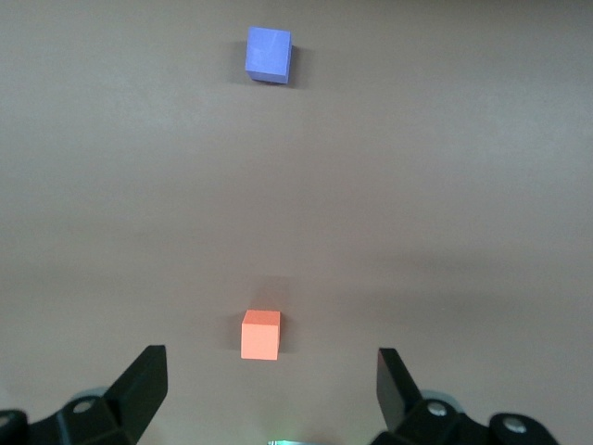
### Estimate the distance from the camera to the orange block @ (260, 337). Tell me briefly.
It's roughly 59.7 cm from the lens.

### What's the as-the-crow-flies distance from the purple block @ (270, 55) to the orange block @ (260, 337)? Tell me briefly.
Estimated: 44.0 cm.

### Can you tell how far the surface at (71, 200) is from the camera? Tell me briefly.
Maybe 61.1 cm.

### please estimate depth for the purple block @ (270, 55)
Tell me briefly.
51.0 cm from the camera.

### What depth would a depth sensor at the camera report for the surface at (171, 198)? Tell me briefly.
It's about 61.1 cm away.

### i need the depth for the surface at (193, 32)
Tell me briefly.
Roughly 56.1 cm.

